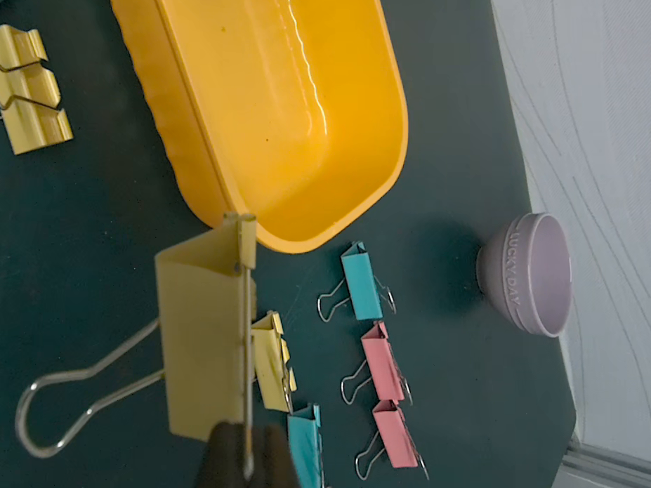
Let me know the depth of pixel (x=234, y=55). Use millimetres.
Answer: Pixel (x=234, y=55) has a depth from the camera of 300 millimetres.
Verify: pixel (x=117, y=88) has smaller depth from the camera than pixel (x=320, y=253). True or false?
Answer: true
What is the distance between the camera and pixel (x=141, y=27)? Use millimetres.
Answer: Pixel (x=141, y=27) appears at a camera distance of 213 millimetres.
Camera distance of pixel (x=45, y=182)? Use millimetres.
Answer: The camera is separated from pixel (x=45, y=182) by 209 millimetres.
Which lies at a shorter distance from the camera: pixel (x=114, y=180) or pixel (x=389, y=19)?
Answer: In the depth comparison of pixel (x=114, y=180) and pixel (x=389, y=19), the closer one is pixel (x=114, y=180).
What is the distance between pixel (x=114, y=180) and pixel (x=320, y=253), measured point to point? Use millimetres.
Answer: Pixel (x=320, y=253) lies at a distance from pixel (x=114, y=180) of about 176 millimetres.
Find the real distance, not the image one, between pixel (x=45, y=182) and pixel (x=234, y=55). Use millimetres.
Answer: Pixel (x=234, y=55) lies at a distance from pixel (x=45, y=182) of about 149 millimetres.
